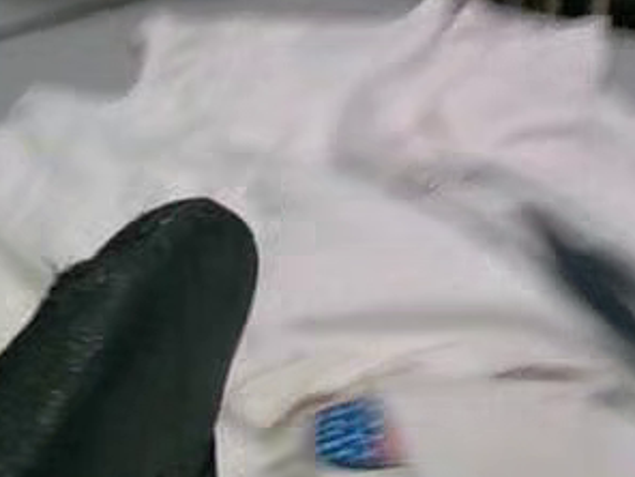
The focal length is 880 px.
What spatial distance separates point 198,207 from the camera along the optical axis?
0.097m

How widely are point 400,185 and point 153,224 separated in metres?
0.262

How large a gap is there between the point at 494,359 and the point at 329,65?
0.333 metres

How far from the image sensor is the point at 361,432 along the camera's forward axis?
223mm

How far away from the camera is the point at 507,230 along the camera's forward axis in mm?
313

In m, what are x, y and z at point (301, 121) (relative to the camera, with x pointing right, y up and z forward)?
(-0.008, 0.062, 0.471)

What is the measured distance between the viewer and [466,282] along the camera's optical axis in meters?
0.288

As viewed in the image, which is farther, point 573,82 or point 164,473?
point 573,82

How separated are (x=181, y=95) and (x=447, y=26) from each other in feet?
0.609

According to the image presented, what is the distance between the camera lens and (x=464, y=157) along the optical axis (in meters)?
0.413

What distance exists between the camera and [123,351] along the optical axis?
73 mm

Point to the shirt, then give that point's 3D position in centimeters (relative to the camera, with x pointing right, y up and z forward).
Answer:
(475, 314), at (5.0, -2.4, 27.4)

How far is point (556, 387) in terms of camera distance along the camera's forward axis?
0.243 meters

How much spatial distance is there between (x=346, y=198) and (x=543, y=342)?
4.55 inches

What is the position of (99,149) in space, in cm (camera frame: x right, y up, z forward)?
(-10.2, 4.3, 43.6)

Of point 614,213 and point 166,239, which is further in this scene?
point 614,213

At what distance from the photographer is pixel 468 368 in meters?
0.252
